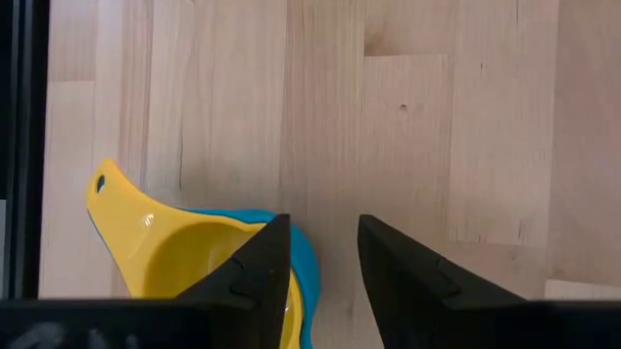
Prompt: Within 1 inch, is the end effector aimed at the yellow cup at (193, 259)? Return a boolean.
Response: false

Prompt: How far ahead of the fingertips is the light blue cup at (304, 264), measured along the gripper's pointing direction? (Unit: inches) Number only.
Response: 1.8

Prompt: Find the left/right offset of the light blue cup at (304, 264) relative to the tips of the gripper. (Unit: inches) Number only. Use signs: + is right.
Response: -0.3

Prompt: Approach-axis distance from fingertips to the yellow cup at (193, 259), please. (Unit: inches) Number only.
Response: 1.8

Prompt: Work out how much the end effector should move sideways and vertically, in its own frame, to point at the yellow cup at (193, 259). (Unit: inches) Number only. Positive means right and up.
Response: -2.6, -1.8

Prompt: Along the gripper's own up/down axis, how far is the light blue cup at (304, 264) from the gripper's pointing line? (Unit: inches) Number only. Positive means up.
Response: -1.9

